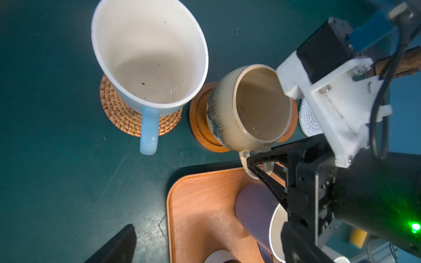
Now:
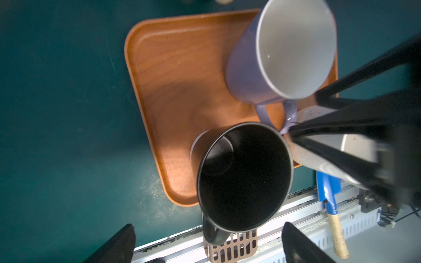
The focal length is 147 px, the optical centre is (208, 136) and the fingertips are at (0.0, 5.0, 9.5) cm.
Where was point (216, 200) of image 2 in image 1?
out of view
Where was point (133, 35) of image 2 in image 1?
[175, 185]
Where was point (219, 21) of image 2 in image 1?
[236, 169]
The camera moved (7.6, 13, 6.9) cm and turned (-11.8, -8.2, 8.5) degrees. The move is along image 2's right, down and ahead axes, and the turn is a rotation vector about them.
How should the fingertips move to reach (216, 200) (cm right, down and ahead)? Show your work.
In image 1: out of view, so can't triangulate
Depth ≈ 14.6 cm
Right of the camera ≈ 0.7 cm
Down from the camera ≈ 5.9 cm
From the fingertips = (right, down, depth) - fingertips = (0.7, 5.9, 14.6) - (0.0, 5.0, 9.5) = (0.7, 0.9, 5.1) cm
Would the fingertips close on that exact spot? no
